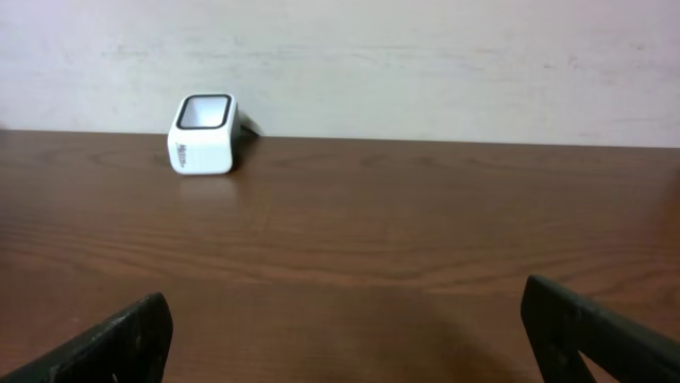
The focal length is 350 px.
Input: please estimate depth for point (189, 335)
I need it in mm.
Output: Point (189, 335) sits about 276 millimetres away.
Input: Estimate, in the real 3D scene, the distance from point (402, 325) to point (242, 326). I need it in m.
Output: My estimate is 0.131 metres.
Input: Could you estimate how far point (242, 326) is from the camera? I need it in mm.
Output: It's roughly 283 millimetres from the lens.
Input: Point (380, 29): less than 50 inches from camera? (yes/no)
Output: yes
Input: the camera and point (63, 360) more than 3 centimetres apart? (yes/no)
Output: yes
